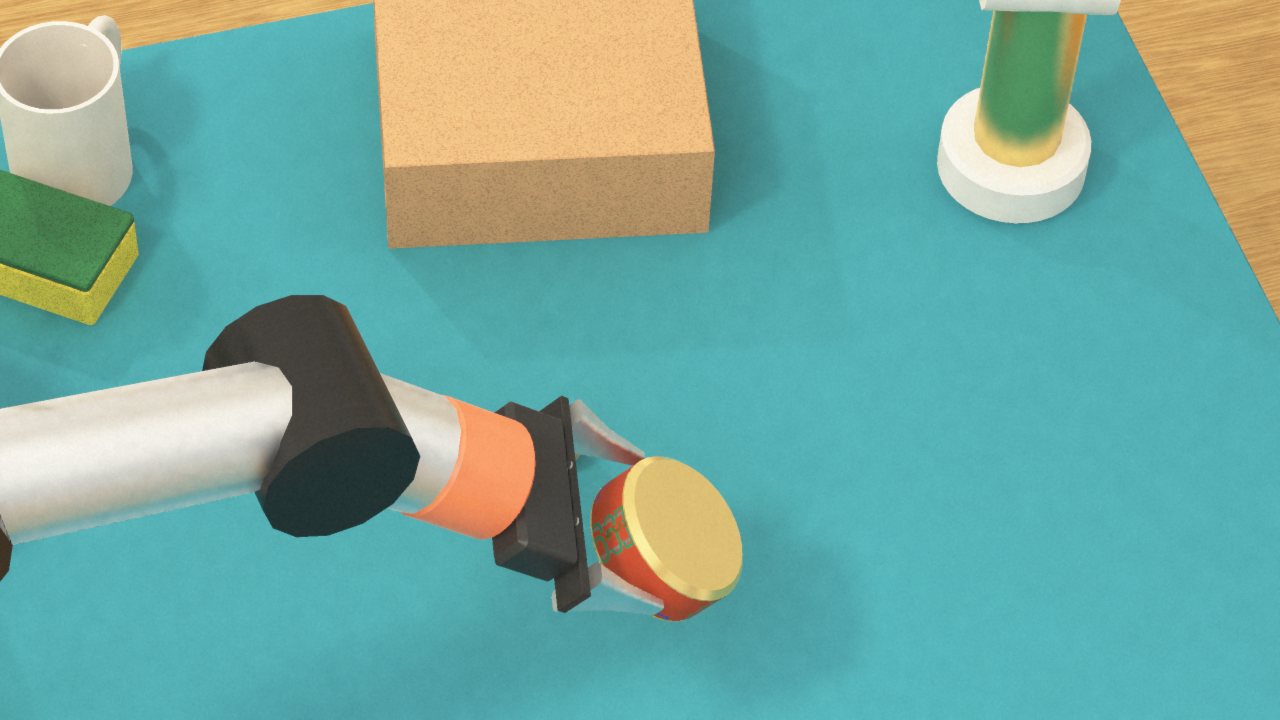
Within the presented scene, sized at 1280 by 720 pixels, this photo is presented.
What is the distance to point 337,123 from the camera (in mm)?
2122

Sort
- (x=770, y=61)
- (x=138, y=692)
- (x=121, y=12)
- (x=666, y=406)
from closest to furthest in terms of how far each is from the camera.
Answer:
(x=138, y=692) < (x=666, y=406) < (x=770, y=61) < (x=121, y=12)

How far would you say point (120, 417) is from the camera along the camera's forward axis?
5.012 ft

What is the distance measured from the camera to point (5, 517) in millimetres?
1483

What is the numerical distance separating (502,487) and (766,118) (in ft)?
1.775

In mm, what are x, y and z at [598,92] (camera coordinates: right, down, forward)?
(-26, -164, 2041)

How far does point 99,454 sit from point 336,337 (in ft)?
0.506

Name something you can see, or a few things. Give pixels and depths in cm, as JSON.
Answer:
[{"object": "mug", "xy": [76, 134], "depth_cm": 200.8}]

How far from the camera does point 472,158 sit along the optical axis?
2.005 meters

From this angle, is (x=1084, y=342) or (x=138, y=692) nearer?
(x=138, y=692)

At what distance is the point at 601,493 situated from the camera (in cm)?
176.7

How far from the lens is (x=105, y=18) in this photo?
2060 mm

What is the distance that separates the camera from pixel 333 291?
2.038m

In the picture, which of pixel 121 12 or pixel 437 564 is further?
pixel 121 12

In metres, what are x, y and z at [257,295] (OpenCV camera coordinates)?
(-0.234, -0.040, 2.034)

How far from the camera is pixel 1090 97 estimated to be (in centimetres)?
215.9

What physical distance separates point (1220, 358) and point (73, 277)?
0.697 metres

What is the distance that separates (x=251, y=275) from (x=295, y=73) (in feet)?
0.557
